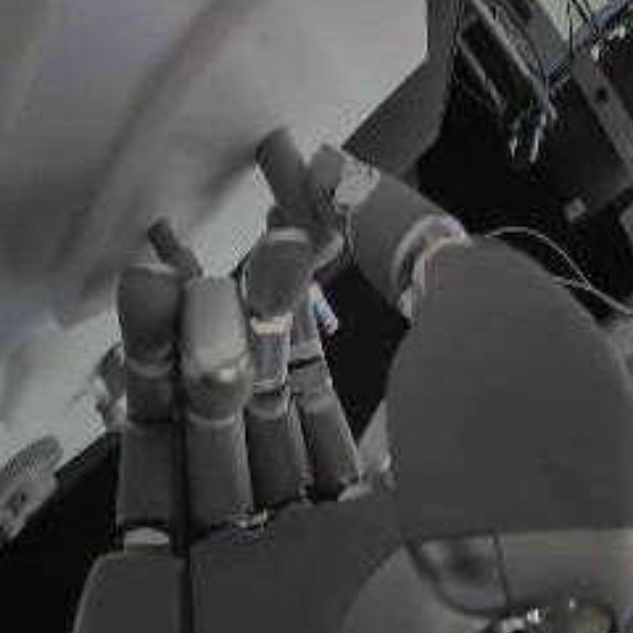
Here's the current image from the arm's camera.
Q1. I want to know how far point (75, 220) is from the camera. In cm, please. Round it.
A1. 8

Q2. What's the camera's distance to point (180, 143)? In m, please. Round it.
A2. 0.09

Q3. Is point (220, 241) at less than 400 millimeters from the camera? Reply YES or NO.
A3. YES

